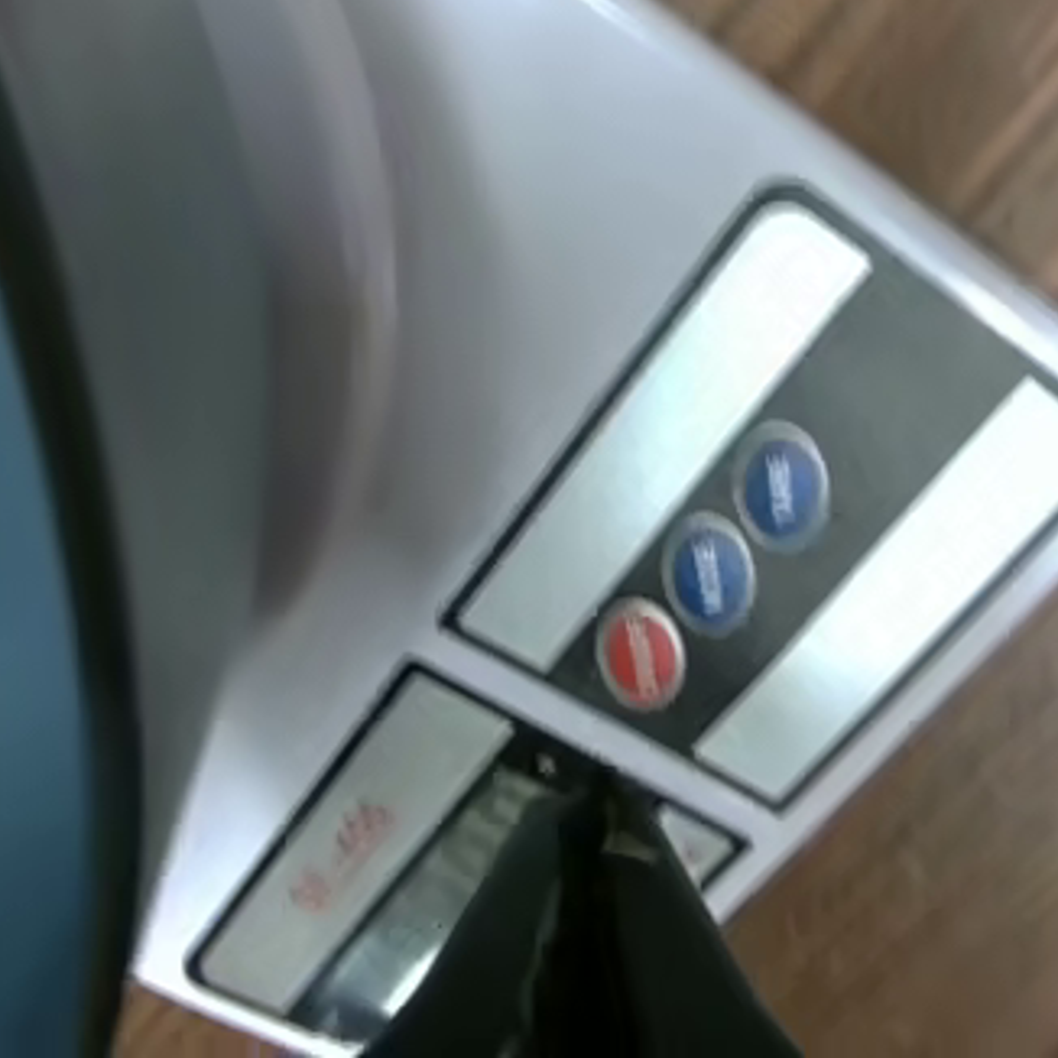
**In the real world, how wide is the red button at (637, 634)? Use centimeters. Reply in plain English.**
The red button at (637, 634) measures 1.1 cm across.

**gripper aperture needed for the round blue TARE button at (709, 569)? Use centimeters. Reply in plain English.**
From the image, the width of the round blue TARE button at (709, 569) is estimated at 1.0 cm.

